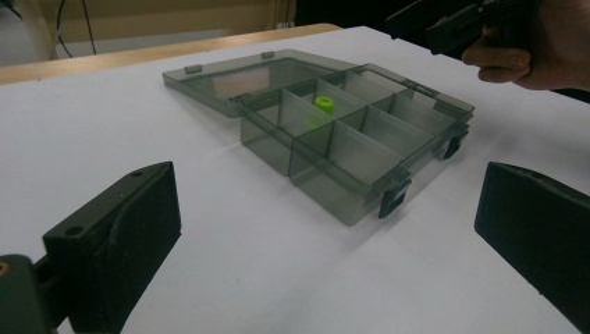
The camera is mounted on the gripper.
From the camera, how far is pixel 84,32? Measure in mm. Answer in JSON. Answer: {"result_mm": 1255}
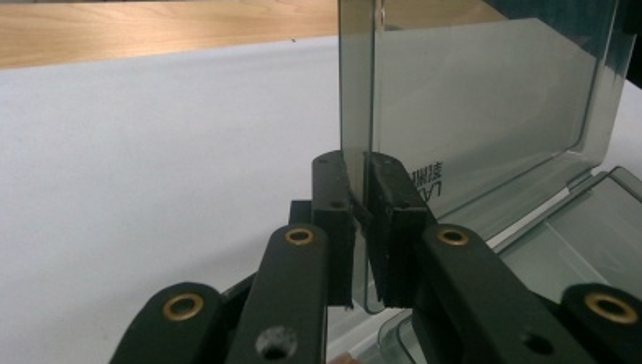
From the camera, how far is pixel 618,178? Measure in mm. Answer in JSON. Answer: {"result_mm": 209}
